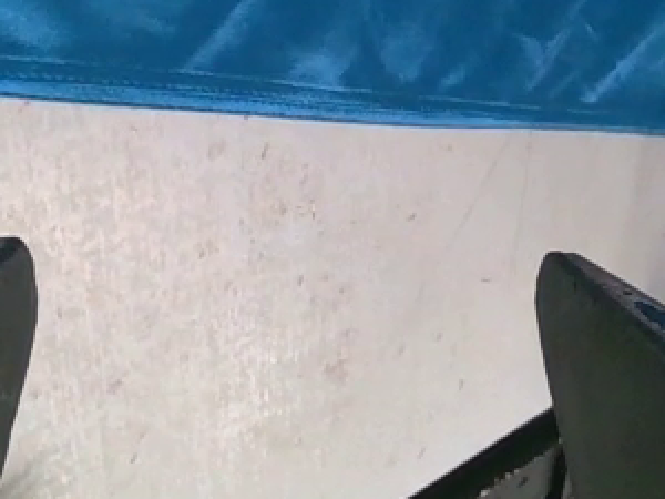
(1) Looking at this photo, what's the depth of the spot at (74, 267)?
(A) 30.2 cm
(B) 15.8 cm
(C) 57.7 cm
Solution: A
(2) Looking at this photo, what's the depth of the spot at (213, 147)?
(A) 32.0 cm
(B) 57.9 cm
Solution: A
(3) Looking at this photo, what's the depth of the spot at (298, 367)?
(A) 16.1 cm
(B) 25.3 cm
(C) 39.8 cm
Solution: C
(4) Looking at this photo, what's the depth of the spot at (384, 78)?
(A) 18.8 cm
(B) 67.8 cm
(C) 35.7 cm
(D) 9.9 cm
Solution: C
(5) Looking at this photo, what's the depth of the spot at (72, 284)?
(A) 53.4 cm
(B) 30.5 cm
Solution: B
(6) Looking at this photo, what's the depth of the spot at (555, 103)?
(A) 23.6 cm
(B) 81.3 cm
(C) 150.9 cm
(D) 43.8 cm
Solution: D
